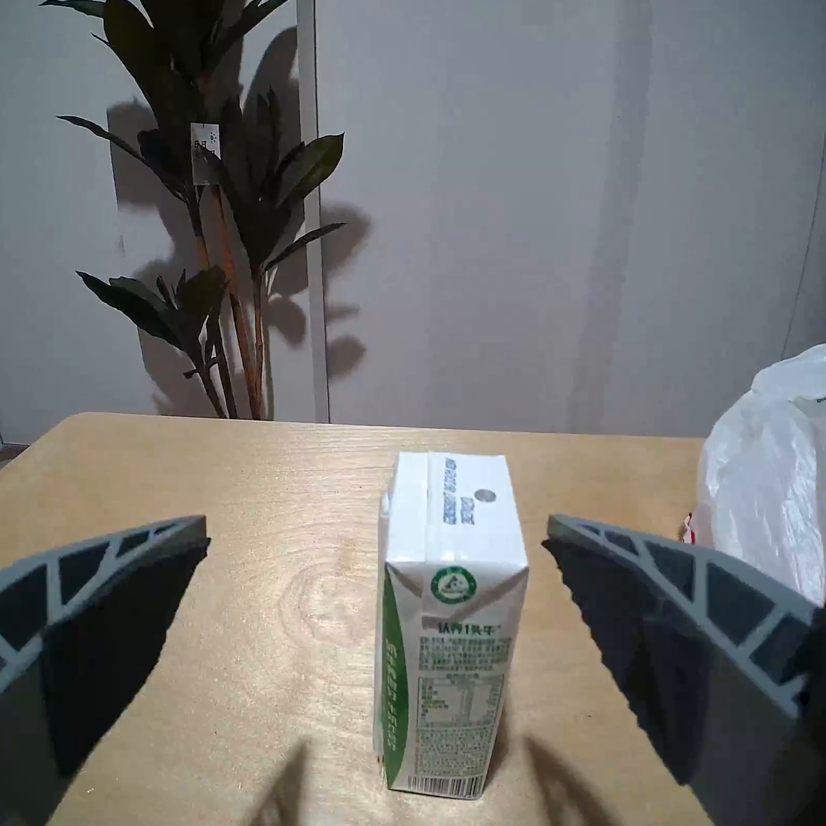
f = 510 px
Quick check: width of the small white-green rectangular drink carton, in inches? Return JSON.
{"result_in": 1.5}
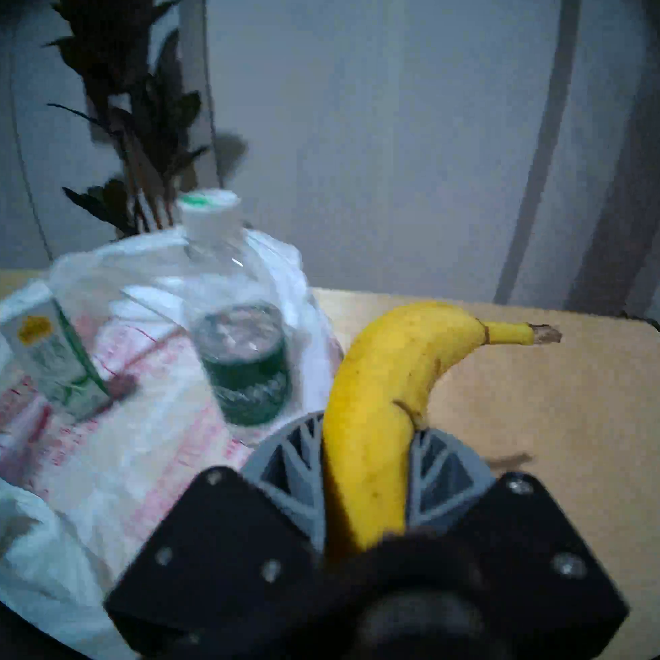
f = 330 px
Quick check: width of the bottle, in inches? Return JSON.
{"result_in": 2.2}
